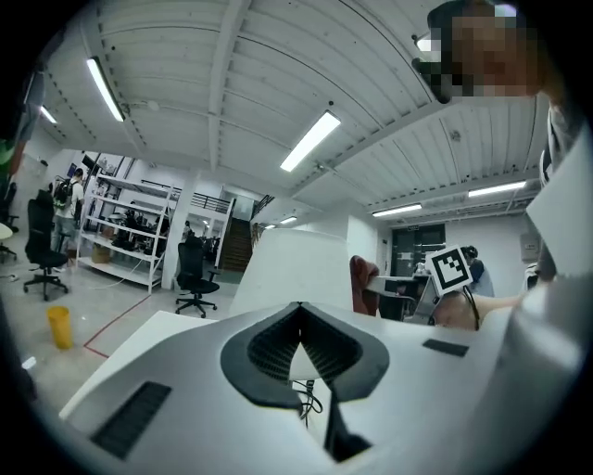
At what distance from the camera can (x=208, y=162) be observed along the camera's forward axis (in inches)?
108.08

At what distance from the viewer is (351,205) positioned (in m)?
3.55

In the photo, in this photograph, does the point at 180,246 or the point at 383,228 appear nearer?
the point at 180,246

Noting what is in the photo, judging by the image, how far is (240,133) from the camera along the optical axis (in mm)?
1943

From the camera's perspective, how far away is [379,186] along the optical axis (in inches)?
110.25

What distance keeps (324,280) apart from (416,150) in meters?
2.71

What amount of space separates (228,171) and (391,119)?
3328mm

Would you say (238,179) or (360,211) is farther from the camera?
(360,211)

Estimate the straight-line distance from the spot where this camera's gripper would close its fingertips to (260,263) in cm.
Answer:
9.8

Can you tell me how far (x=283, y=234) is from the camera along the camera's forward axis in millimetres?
193

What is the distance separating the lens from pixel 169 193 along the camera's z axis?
1.96 m

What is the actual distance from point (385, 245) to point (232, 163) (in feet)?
16.25

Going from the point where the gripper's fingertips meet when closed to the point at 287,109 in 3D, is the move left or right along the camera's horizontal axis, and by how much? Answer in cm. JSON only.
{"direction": "left", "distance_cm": 13.4}

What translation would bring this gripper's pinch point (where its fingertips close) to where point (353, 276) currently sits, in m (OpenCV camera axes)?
(0.099, 0.026, 0.140)

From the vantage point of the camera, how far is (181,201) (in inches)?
96.32

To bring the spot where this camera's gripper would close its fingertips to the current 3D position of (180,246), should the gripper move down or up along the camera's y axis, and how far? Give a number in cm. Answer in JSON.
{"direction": "down", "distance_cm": 11.5}

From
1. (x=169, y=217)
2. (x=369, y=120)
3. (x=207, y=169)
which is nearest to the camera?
(x=369, y=120)

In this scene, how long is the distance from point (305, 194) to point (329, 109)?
241.9cm

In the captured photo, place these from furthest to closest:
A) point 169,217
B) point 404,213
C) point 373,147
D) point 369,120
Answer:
point 404,213 → point 169,217 → point 373,147 → point 369,120

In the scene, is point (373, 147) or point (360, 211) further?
point (360, 211)

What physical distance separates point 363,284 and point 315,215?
4.52 m

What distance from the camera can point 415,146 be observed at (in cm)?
152.9

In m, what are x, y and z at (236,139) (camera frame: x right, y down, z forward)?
(-1.077, -1.708, 2.095)

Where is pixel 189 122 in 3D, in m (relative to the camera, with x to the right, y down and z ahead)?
(-1.843, -1.926, 1.641)

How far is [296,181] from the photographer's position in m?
3.27

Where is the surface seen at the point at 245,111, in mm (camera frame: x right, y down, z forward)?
(-739, -1754, 1532)

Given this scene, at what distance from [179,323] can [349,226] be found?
358.1cm
